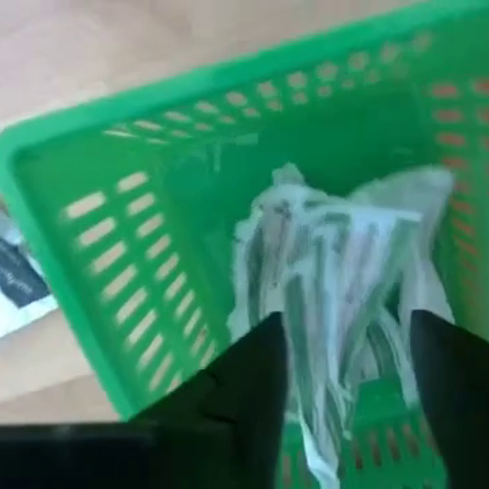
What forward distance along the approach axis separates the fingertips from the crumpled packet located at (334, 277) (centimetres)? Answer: 0.8 centimetres
